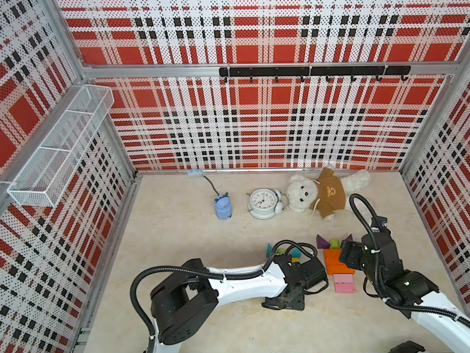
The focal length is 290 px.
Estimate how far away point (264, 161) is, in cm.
127.2
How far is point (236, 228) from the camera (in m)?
1.065
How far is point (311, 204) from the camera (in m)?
1.070
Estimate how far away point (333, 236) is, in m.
1.050
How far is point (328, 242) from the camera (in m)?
0.997
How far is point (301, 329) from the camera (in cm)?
84.4
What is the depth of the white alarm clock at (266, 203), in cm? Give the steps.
Edges: (248, 203), (283, 203)
Physical span ≈ 13.0 cm
Span in the image = 283 − 248 = 35 px
Depth = focal length × physical span ÷ span in the image = 290 × 13.0 ÷ 35 = 107.7 cm
